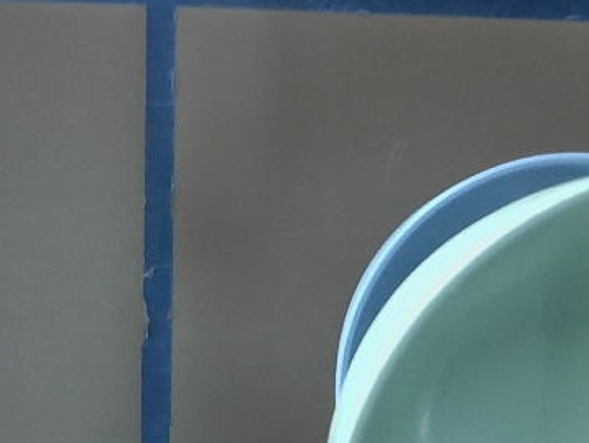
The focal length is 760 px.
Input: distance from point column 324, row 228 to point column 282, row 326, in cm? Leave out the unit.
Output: 3.8
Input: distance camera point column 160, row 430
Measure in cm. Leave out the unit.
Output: 26.7
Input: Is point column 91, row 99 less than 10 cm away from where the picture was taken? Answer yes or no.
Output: no
